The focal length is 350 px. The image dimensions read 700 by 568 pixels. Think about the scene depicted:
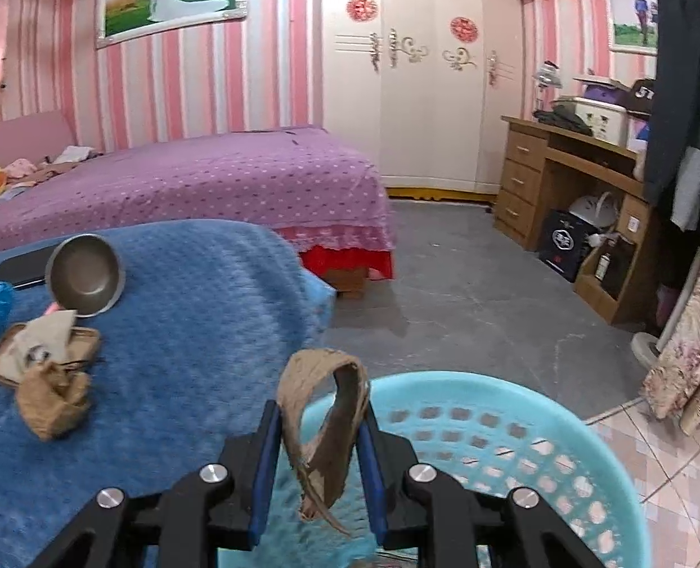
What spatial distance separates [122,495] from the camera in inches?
2.12

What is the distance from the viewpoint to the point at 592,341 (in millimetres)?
1097

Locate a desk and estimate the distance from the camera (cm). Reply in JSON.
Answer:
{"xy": [568, 174], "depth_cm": 159.0}

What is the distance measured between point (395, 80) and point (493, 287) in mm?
1579

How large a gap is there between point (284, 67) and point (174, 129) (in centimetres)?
104.7

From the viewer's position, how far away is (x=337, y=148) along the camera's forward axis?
1.225 meters

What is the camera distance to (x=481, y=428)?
22.8 cm

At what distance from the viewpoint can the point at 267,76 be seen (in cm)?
241.2

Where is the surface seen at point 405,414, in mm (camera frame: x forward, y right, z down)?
(226, 40, 89)

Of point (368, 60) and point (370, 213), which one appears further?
point (368, 60)

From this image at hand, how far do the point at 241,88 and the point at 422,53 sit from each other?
143.5 cm

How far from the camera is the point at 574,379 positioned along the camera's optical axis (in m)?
0.920

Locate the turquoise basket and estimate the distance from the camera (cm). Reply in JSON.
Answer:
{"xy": [568, 455], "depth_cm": 18.2}

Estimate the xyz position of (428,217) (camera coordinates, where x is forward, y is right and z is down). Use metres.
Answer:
(2.174, 0.507, -0.432)

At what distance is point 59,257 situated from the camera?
238mm

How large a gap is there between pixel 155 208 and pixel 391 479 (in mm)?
1046

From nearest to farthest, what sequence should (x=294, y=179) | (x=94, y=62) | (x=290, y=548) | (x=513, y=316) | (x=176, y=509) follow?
(x=176, y=509)
(x=290, y=548)
(x=294, y=179)
(x=513, y=316)
(x=94, y=62)

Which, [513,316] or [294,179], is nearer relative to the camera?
[294,179]

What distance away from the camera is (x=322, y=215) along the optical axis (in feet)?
3.301
